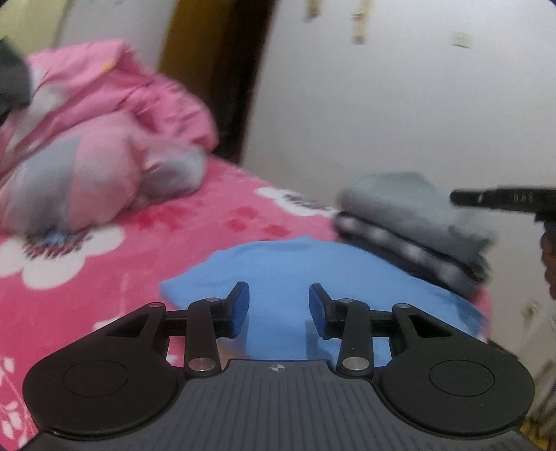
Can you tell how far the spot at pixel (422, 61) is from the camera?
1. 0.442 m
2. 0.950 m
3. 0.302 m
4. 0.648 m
2
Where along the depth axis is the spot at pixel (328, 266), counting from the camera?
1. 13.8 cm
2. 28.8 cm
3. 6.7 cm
2
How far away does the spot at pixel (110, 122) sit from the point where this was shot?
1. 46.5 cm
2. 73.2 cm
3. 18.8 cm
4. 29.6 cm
1
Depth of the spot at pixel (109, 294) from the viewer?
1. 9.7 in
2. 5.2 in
1
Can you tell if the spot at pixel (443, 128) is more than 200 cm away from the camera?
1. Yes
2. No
2
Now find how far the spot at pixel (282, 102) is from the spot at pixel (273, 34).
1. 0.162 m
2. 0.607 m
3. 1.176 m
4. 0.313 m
2
